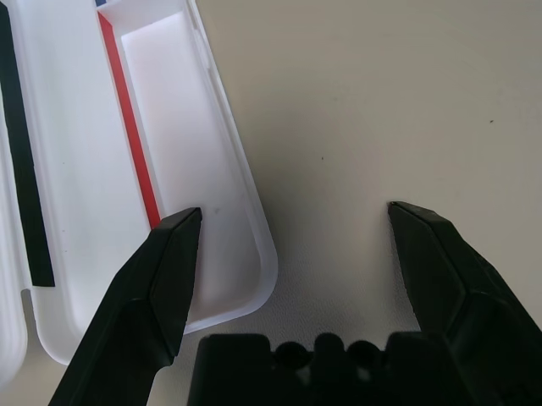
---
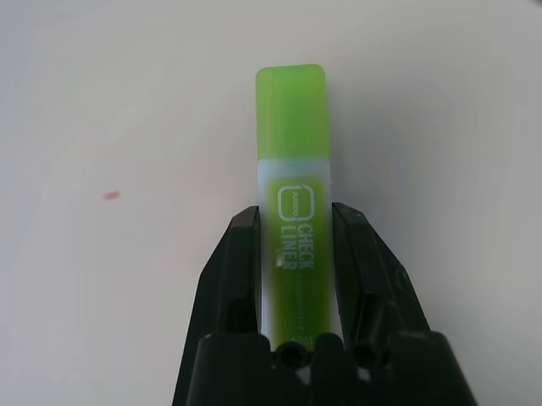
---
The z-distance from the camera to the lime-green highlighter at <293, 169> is 11.1 cm.
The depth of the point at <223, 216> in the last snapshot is 16.0 cm.
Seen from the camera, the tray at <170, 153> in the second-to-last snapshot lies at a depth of 13.8 cm.
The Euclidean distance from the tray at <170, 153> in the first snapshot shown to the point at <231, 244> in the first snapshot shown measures 4.6 cm.
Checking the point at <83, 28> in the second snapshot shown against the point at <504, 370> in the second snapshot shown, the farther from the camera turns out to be the point at <83, 28> in the second snapshot shown.
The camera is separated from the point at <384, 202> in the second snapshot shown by 13.9 cm.
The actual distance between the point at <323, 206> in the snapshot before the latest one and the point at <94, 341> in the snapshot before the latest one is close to 8.4 cm.
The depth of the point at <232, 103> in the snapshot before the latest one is 13.7 cm.
